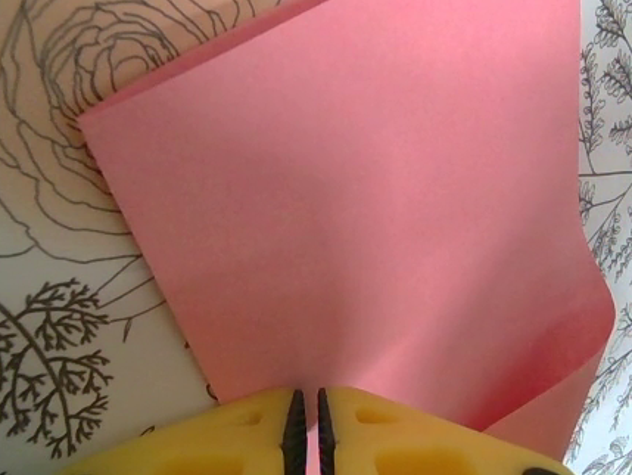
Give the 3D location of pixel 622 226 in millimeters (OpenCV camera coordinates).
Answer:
(84, -3, 159)

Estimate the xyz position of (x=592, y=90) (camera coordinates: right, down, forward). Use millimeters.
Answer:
(62, -33, 128)

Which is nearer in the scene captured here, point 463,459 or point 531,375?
point 463,459

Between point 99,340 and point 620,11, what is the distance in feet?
0.415

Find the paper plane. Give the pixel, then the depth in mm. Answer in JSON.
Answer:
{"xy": [382, 171], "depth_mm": 90}

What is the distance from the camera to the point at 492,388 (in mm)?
136

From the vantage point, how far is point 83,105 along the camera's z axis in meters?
0.060

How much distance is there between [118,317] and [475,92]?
0.225 ft

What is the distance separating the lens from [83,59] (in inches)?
2.32

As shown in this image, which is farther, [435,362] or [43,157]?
[435,362]

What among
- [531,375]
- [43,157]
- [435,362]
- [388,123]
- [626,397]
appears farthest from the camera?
[626,397]

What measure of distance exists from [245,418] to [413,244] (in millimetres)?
41

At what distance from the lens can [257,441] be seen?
2.84 inches

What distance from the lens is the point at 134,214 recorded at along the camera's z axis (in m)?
0.067

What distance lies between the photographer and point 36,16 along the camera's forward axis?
5.5 cm

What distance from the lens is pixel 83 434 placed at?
0.238ft

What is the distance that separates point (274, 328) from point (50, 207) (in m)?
0.038

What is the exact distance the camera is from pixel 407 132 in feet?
0.298
